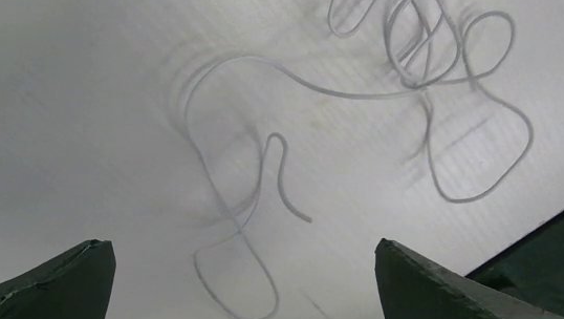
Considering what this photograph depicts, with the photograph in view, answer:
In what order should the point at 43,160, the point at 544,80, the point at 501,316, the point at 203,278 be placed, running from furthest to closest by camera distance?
the point at 203,278 > the point at 544,80 > the point at 43,160 > the point at 501,316

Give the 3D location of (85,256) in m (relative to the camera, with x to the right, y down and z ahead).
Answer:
(-0.054, 0.026, 0.117)

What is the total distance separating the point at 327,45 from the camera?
20.6 centimetres

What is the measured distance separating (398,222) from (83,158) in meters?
0.170

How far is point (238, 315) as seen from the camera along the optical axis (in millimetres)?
270

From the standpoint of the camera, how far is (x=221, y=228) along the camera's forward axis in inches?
9.43

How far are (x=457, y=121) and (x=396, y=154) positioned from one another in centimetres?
3.4

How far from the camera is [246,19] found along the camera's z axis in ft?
0.638

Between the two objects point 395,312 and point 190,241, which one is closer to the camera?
point 395,312

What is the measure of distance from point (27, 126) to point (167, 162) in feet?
0.208

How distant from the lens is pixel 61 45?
0.182 meters

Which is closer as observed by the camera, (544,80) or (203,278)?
(544,80)

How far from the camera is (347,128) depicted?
226 mm

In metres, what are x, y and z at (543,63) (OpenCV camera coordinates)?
(0.124, -0.045, 0.226)

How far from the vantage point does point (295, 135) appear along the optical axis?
8.76 inches

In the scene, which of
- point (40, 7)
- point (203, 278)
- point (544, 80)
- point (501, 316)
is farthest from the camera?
point (203, 278)

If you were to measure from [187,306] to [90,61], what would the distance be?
0.496 ft

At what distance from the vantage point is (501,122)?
0.237 m

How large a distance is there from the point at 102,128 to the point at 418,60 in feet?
0.486

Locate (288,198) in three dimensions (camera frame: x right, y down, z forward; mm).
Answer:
(3, 21, 238)

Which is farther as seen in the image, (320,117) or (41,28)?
(320,117)

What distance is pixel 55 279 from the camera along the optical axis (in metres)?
0.099

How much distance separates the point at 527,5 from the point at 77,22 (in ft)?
0.640
